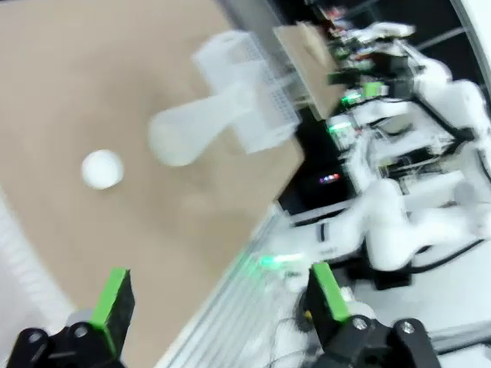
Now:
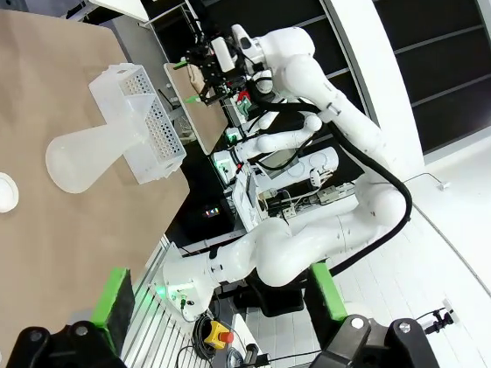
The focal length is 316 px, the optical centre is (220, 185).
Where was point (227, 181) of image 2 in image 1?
[342, 148]
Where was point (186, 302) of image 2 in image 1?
[290, 274]
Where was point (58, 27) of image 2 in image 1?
[158, 2]
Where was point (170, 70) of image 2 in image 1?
[281, 33]
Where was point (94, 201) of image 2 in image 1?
[201, 172]
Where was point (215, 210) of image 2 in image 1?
[329, 177]
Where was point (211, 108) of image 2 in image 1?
[327, 70]
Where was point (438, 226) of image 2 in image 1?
out of view
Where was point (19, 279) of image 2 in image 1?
[118, 250]
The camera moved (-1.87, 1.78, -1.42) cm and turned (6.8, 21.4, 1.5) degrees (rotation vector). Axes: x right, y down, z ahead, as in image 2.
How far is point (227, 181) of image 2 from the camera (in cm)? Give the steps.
Match in image 1: (342, 148)
Lens distortion: too large to triangulate
Depth ≈ 204.5 cm
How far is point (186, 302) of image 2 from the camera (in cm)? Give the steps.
Match in image 1: (290, 274)
Lens distortion: too large to triangulate
Depth ≈ 90.7 cm
